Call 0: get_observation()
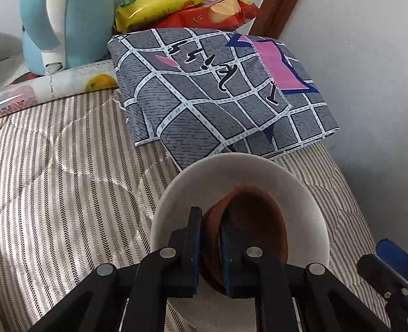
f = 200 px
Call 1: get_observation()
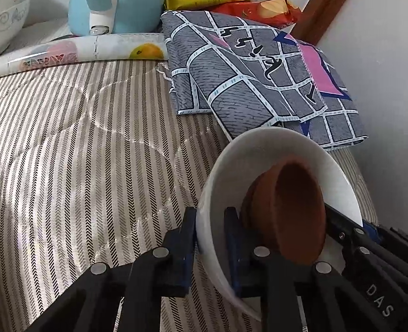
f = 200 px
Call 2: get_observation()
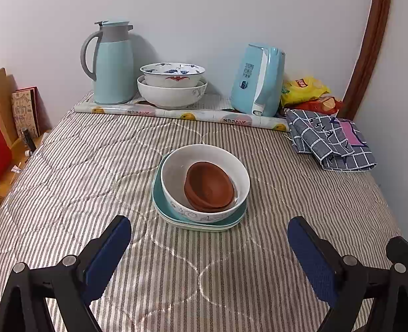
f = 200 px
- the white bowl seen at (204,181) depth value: 293 mm
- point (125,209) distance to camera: 303 mm
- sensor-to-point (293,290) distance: 232 mm
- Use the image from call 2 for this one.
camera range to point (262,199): 355 mm
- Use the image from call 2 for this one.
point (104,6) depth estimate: 431 mm
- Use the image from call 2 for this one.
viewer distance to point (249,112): 538 mm
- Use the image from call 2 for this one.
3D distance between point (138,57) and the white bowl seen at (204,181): 507 mm
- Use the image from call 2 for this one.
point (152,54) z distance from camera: 561 mm
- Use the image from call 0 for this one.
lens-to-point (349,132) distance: 333 mm
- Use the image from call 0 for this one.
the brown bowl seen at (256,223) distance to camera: 133 mm
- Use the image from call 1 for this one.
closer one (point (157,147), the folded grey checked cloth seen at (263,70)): Point (157,147)
